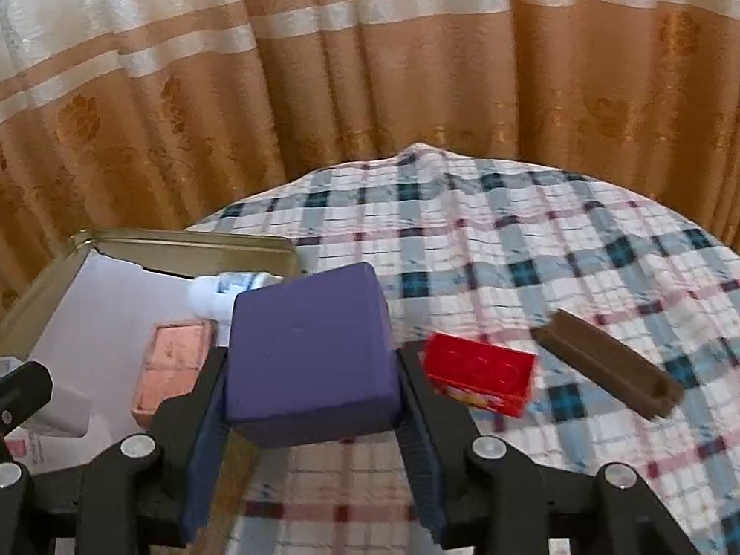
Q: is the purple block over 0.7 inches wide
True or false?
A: True.
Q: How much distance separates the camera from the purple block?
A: 3.8 inches.
